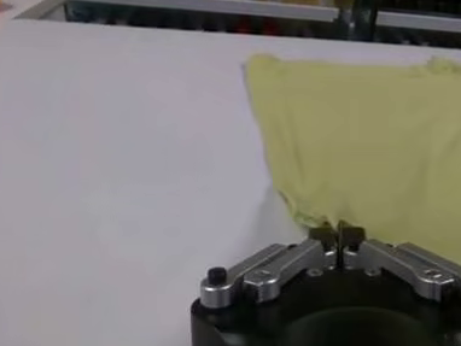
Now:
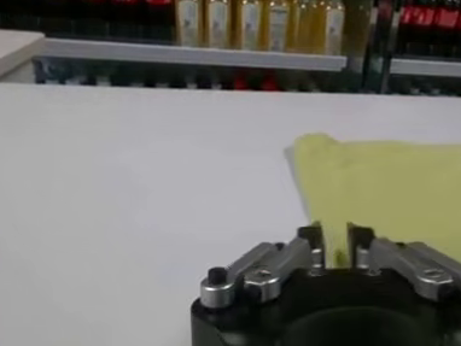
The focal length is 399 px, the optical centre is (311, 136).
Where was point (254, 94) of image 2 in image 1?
[240, 36]
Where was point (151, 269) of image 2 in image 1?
[155, 136]
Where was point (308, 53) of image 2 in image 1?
[303, 4]
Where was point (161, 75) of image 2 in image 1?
[172, 19]
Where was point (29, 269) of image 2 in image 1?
[83, 131]
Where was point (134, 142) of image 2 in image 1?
[146, 66]
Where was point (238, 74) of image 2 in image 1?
[240, 20]
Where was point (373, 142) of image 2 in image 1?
[324, 75]
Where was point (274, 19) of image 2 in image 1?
out of view
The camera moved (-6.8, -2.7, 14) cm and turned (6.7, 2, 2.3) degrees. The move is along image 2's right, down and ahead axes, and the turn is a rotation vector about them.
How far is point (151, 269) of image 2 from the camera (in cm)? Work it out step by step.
Same point in image 1: (155, 136)
Lens distortion: small
Without the rotation = (155, 136) rotated by (-6.7, -2, -2.3) degrees = (138, 190)
Disparity in y = 190 - 269 = -79 px
Pixels from centre = 190 - 136 = 54 px
Depth = (focal length * move down - pixels from centre * move ahead) / disparity = (399 * (-2.7) - 54 * 14) / (-79) = (-1077.3 - 756) / (-79) = -1833.3 / (-79) = 23.2 cm
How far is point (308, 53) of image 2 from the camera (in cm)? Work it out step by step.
Same point in image 1: (303, 4)
Lens distortion: small
Without the rotation = (303, 4) rotated by (-6.7, -2, -2.3) degrees = (285, 55)
Disparity in x = 285 - 308 = -23 px
Pixels from centre = 285 - 311 = -26 px
Depth = (focal length * move right - pixels from centre * move ahead) / disparity = (399 * (-6.8) - (-26) * 14) / (-23) = (-2713.2 - (-364)) / (-23) = -2349.2 / (-23) = 102.1 cm
